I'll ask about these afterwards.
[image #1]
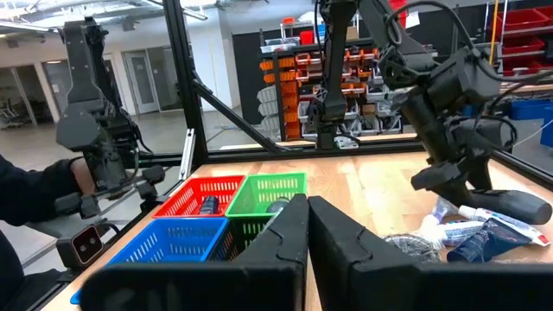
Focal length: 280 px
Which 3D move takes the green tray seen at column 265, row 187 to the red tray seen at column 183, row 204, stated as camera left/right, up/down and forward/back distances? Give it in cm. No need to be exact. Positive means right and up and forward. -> (-15, -3, -2)
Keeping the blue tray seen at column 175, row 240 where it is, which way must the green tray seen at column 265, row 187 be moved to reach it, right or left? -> left
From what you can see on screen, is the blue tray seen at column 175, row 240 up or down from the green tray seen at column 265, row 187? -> down
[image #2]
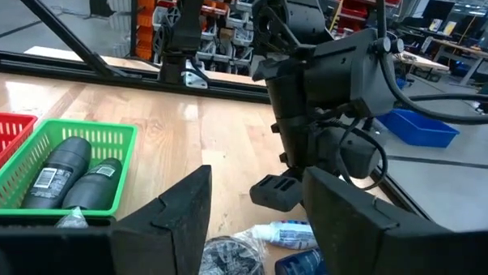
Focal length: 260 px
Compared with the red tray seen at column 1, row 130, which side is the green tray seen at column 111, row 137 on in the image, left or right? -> right
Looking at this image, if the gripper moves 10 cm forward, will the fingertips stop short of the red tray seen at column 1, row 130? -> Yes.
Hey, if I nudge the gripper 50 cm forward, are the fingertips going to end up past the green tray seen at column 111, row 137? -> Yes.
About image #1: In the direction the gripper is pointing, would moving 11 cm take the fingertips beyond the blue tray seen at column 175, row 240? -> No.
